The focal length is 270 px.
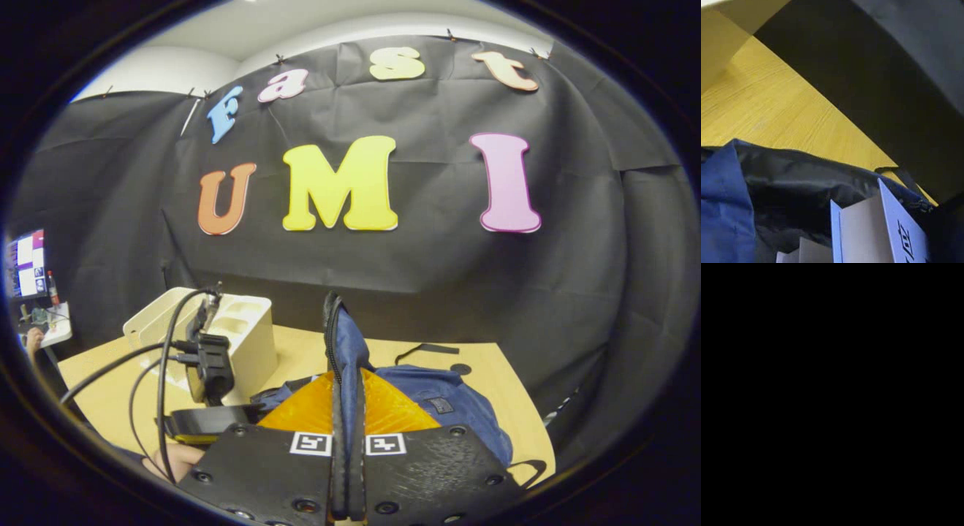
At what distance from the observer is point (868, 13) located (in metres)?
0.395

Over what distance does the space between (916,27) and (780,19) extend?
0.764 ft

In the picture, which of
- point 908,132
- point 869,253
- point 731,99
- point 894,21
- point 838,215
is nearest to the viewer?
point 869,253

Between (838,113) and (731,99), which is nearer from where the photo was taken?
(731,99)

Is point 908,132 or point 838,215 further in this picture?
point 908,132

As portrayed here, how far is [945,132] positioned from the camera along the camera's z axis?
0.444 metres

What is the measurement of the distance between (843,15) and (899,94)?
0.617 feet

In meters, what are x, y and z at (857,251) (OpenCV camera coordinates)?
(0.011, 0.070, 0.120)

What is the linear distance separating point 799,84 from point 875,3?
20.6 centimetres

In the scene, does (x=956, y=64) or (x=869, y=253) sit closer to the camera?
(x=869, y=253)

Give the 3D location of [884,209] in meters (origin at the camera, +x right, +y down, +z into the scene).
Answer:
(0.028, 0.049, 0.135)

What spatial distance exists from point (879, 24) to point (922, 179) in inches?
14.22

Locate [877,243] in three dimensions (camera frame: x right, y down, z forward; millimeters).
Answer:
(21, 64, 118)

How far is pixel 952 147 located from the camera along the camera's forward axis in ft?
1.483

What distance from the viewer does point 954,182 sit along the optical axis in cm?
48.7

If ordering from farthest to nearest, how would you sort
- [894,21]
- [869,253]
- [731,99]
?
[894,21] > [731,99] > [869,253]

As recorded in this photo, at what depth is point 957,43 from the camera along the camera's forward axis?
1.265 feet

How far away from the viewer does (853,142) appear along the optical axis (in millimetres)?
456

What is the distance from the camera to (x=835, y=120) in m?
0.464

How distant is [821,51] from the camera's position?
440mm

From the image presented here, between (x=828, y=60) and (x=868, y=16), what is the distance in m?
0.111

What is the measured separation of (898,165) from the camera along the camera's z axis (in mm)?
516

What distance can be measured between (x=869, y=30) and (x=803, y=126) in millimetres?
211
